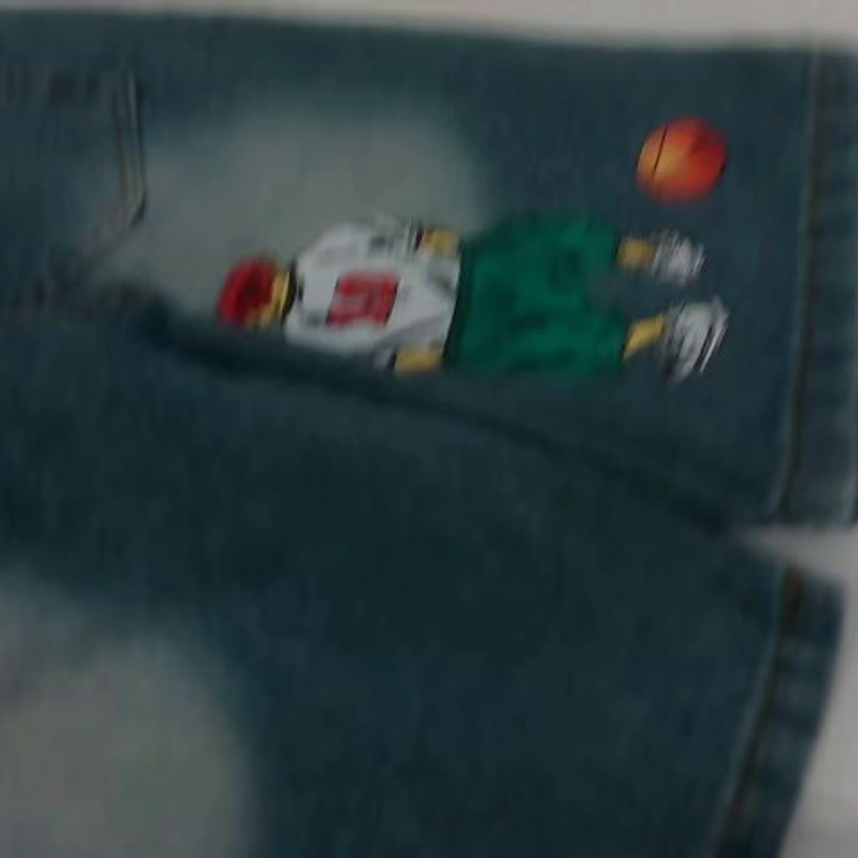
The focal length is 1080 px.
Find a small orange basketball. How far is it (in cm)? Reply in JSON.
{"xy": [683, 152], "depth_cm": 33.7}
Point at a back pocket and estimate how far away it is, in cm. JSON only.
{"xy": [40, 156], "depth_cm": 38.0}
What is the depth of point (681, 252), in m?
0.322
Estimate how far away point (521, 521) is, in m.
0.289
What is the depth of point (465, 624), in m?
0.286
